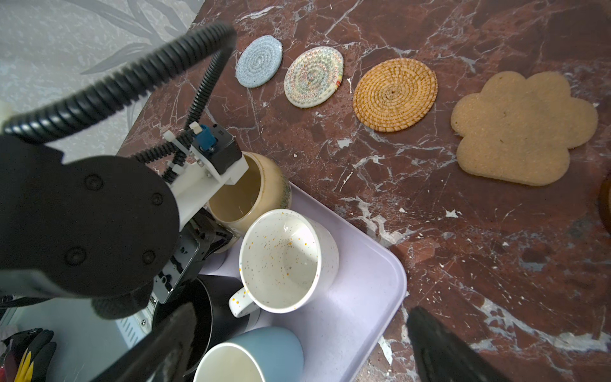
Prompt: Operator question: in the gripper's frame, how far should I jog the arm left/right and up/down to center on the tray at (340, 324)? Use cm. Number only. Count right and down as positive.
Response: (5.4, 15.9)

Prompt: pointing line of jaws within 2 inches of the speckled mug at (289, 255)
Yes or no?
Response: No

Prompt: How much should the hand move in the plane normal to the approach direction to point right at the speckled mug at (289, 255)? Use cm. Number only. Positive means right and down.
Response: (-0.8, 12.0)

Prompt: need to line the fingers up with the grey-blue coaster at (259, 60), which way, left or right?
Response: left

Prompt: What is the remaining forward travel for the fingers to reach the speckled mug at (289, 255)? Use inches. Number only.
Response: 6.6

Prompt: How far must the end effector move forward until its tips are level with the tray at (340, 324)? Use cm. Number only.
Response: 10.1

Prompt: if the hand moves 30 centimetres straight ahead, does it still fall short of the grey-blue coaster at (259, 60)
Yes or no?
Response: Yes

